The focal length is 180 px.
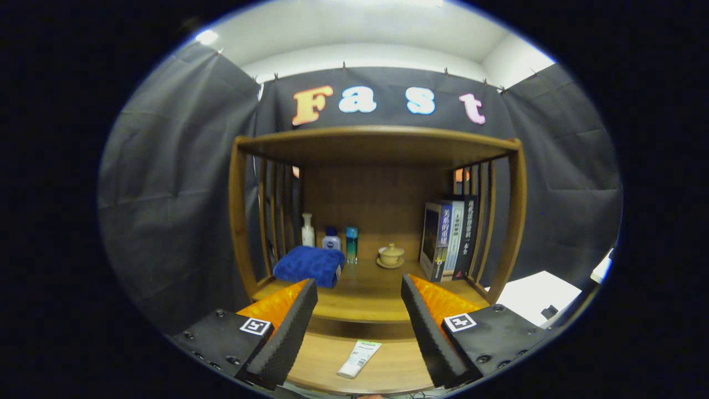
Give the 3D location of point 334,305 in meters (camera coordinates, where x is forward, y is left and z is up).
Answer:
(0.344, 0.055, -0.251)

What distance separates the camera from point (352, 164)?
571 mm

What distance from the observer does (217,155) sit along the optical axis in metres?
0.728

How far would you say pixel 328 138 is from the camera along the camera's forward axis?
0.966ft

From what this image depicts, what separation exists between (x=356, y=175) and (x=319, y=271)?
0.383m

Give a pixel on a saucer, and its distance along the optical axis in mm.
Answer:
(395,265), 545 mm

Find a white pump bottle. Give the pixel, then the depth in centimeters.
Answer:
[308,231], 60.7 centimeters

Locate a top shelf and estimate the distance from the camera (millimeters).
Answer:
(376, 138), 296 millimeters

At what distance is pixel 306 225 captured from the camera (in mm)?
611

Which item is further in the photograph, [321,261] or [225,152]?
[225,152]

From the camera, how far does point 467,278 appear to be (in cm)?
40.6

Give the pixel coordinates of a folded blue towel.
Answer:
(309, 265)

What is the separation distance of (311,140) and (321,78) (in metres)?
1.228

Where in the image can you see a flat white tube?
[360, 359]

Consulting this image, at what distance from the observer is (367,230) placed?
2.089ft

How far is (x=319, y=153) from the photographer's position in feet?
1.339

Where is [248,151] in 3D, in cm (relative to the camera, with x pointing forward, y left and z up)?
(32.8, 24.5, 14.1)

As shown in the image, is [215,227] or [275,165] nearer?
[275,165]

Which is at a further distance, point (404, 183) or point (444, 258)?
point (404, 183)

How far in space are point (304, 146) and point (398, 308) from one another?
0.441 m

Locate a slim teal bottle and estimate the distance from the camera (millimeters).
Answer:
(352, 244), 597 millimeters

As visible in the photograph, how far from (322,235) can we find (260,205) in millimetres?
308

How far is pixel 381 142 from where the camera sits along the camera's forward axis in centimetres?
31.6
